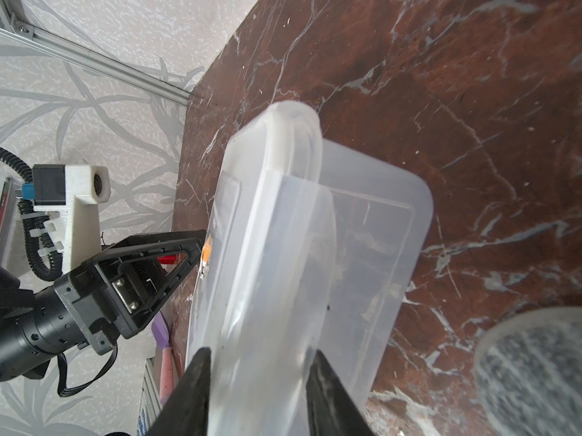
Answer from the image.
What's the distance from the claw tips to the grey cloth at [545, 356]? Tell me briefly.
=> 11.2 cm, roughly.
